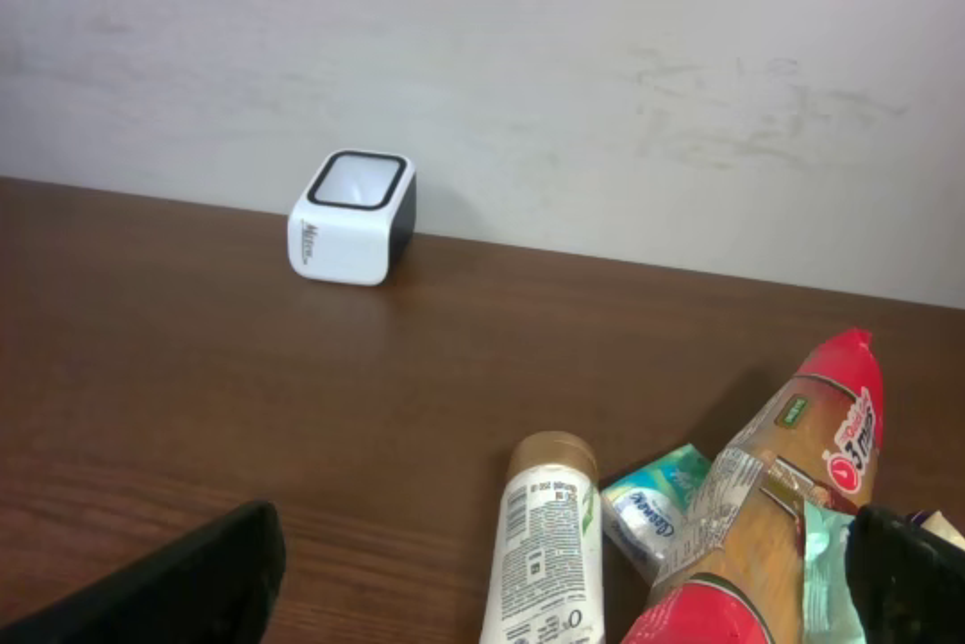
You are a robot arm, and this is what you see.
Prompt: Estimate the straight-line distance from the gripper tips to the teal packet at [649, 494]. (in centimetres)
Response: The gap from the gripper tips to the teal packet at [649, 494] is around 21 centimeters.

